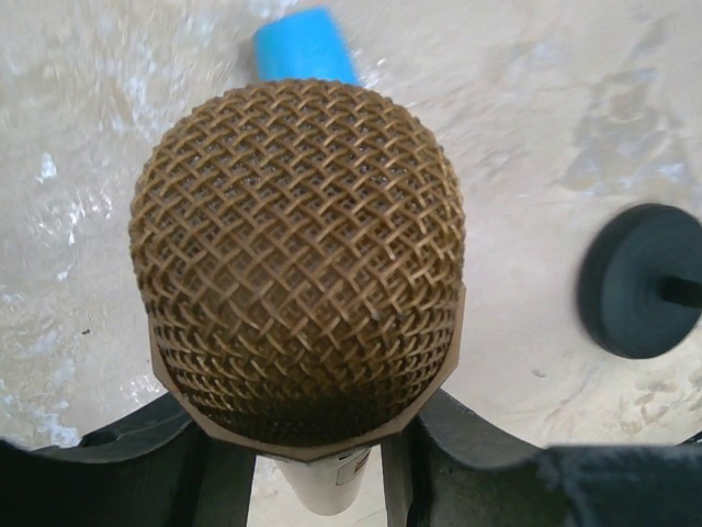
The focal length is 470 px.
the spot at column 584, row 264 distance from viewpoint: 12.6 in
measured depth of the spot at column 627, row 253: 12.1 in
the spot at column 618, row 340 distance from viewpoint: 12.8 in
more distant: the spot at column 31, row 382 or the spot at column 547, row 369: The spot at column 547, row 369
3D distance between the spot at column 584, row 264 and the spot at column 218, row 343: 12.3 in
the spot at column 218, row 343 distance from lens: 2.4 in
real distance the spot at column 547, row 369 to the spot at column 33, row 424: 12.7 in
